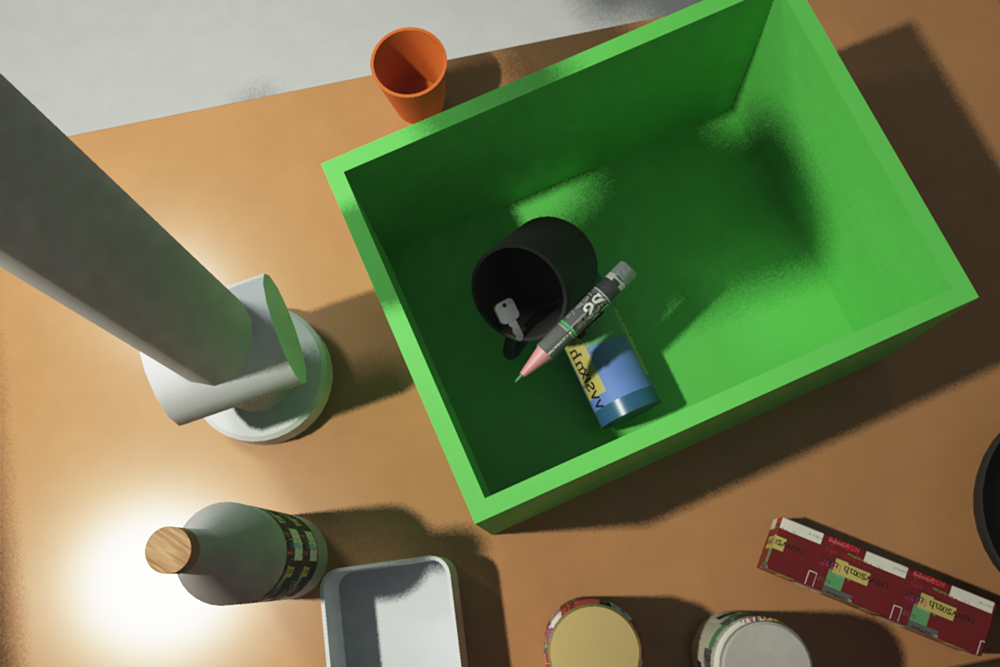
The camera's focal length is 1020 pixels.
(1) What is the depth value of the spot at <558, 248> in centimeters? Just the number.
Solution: 84.1
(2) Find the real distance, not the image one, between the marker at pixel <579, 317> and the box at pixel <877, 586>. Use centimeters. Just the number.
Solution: 34.7
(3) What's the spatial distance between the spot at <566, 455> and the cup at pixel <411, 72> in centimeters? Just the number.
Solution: 41.3
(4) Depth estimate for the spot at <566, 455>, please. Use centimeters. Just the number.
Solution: 94.6
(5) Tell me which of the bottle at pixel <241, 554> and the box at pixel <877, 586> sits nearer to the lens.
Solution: bottle
